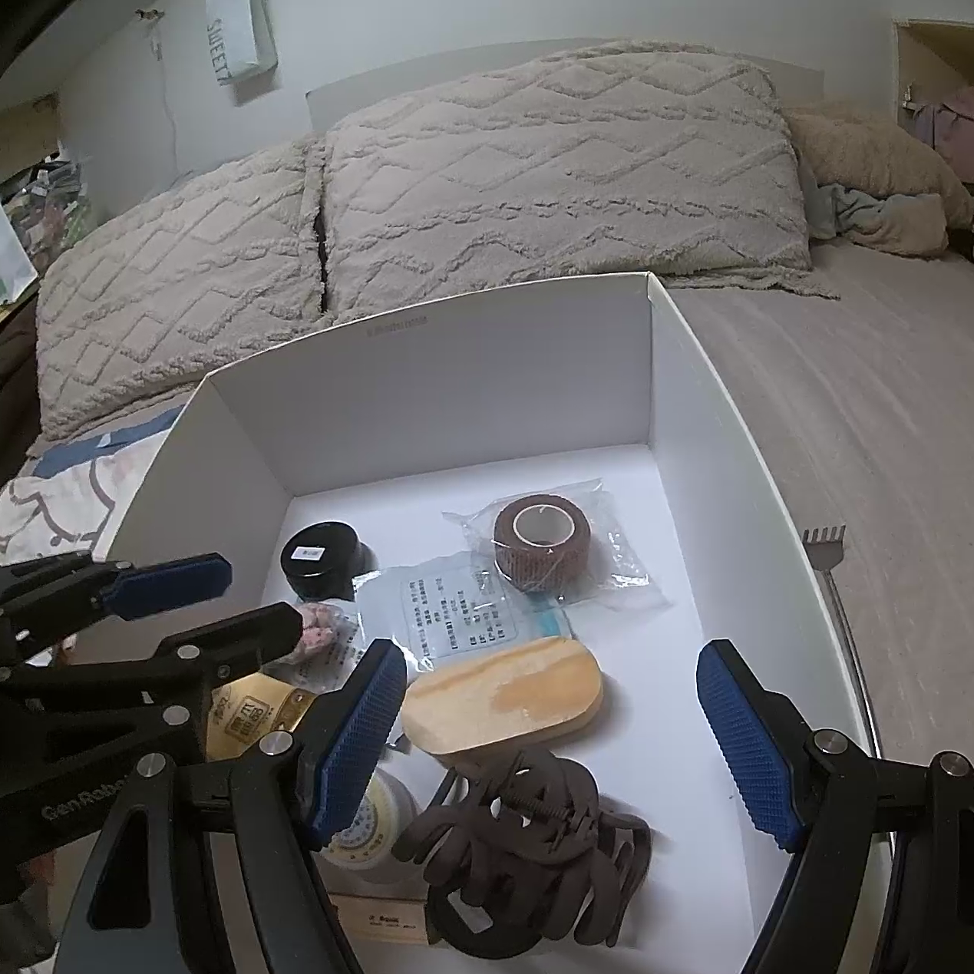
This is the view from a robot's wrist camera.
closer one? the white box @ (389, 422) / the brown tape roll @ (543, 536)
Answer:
the brown tape roll
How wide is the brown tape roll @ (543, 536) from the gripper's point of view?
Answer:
4.4 cm
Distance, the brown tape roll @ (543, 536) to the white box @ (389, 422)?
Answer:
12.2 cm
